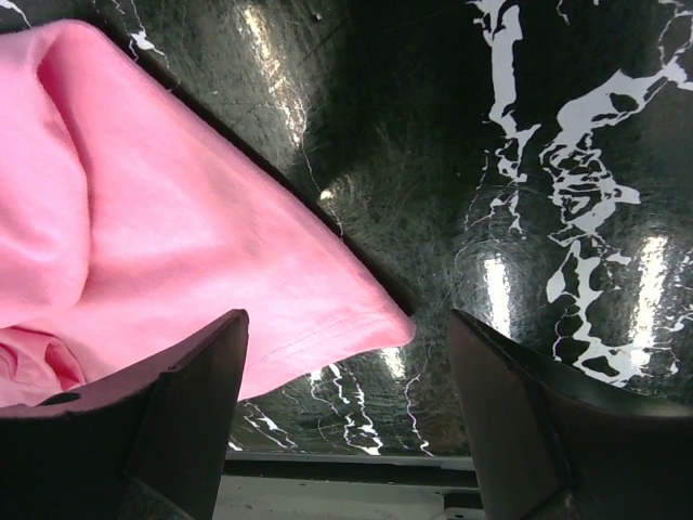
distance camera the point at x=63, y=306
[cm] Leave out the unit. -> 18.7
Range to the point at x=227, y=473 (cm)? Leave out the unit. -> 34.7
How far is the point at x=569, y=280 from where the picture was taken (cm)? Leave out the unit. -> 15.6
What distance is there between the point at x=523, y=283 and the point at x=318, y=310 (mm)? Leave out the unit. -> 84
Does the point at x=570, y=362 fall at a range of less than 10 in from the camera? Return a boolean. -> True
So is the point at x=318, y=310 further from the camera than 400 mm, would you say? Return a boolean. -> False
